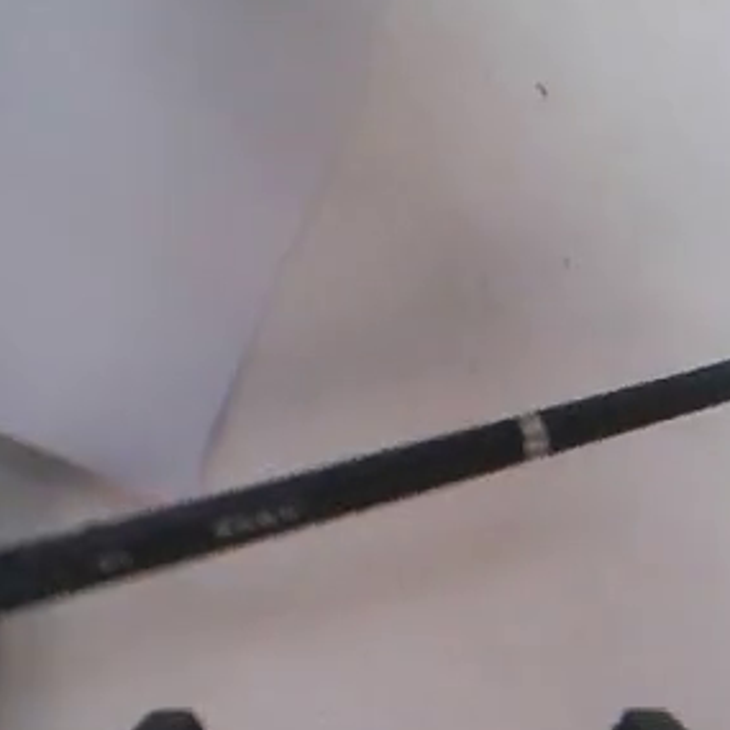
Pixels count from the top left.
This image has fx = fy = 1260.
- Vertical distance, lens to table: 0.24 m
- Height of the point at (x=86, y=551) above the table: 0.02 m
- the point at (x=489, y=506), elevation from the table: 0.00 m
